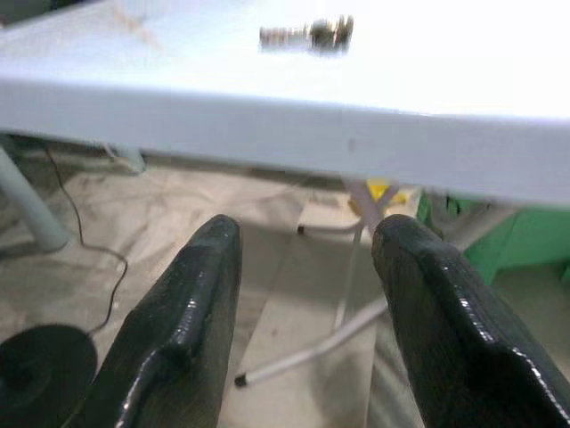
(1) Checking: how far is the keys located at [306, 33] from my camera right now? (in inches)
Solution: 8.6 inches
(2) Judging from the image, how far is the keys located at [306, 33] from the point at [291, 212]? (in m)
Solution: 1.005 meters
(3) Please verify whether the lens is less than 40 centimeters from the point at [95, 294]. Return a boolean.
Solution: False
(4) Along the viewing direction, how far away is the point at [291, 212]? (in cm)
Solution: 121.8 centimeters
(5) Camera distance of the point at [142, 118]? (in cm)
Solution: 20.2 centimeters
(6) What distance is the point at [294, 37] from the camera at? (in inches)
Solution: 8.8 inches
